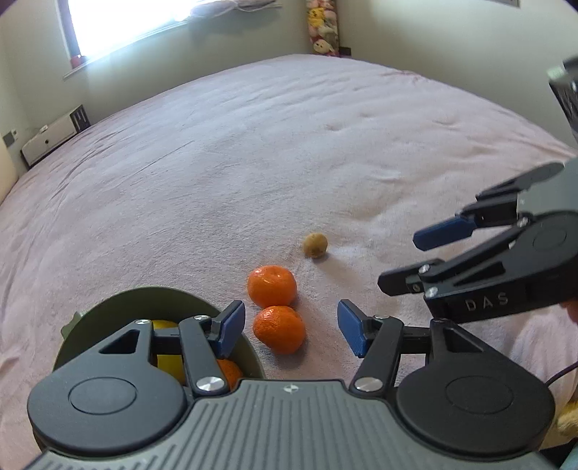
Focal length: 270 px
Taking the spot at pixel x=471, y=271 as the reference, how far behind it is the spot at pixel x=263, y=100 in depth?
61.6 centimetres.

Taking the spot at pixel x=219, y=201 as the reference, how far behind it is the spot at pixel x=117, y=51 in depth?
94.6 centimetres.

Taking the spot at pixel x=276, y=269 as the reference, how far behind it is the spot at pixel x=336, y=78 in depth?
57.7 centimetres.

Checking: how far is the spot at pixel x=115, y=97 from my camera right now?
155.6 centimetres.

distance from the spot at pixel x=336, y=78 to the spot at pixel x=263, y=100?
32.6 centimetres.

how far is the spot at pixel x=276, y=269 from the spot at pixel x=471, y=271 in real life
18.7 centimetres.

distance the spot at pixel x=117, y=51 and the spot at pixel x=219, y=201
207.0 centimetres.

